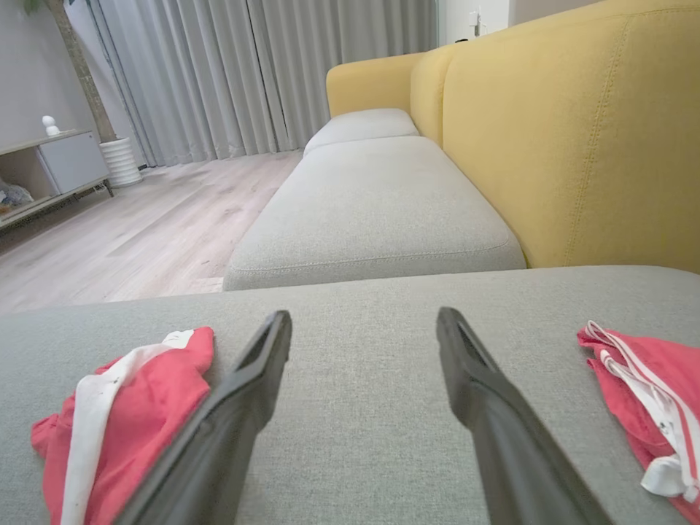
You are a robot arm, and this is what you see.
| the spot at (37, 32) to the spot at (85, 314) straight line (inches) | 132.8 |
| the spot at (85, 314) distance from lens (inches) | 19.7 |
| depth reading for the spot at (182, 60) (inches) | 133.2 |
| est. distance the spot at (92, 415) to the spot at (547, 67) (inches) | 28.4 |
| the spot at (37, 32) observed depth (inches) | 105.2 |
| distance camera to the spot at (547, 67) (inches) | 22.9 |
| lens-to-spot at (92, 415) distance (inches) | 7.9 |
